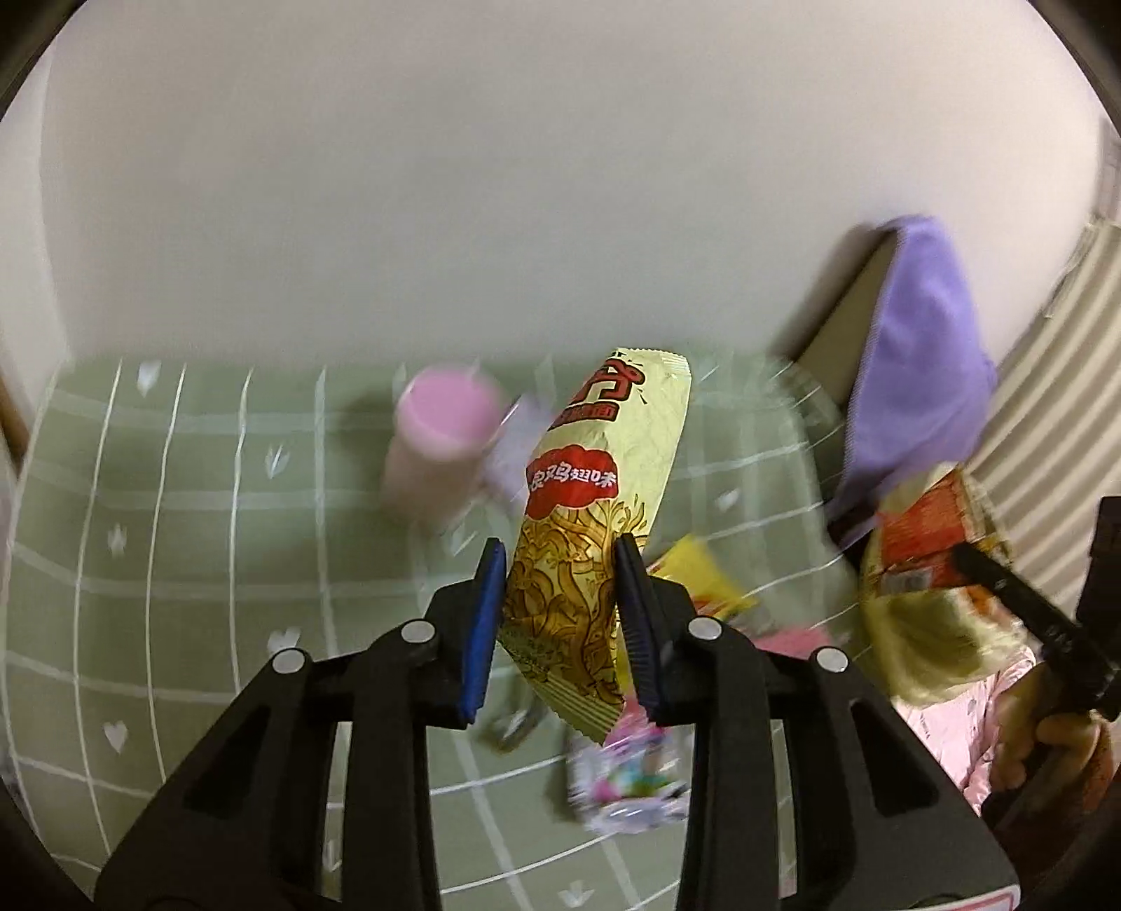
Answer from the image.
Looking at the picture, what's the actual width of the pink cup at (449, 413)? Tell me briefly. Around 43 mm across.
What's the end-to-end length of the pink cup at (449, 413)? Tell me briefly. It comes to about 80 mm.
